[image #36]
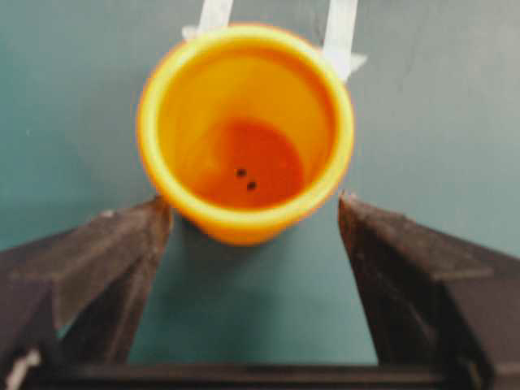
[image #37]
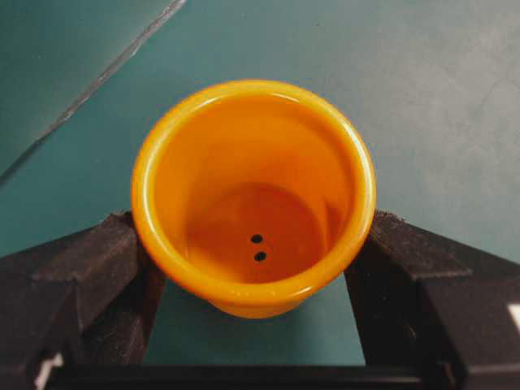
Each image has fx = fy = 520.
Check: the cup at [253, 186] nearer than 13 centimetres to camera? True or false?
False.
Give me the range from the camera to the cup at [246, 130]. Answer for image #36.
19.5 centimetres.
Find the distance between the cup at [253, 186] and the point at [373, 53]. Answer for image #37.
7.8 centimetres.
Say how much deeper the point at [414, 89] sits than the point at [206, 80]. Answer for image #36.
5.2 centimetres.
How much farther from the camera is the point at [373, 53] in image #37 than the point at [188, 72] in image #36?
4.7 centimetres.
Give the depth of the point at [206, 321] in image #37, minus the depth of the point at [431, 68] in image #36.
-5.1 centimetres.
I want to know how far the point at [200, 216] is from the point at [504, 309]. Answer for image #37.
9.8 centimetres.
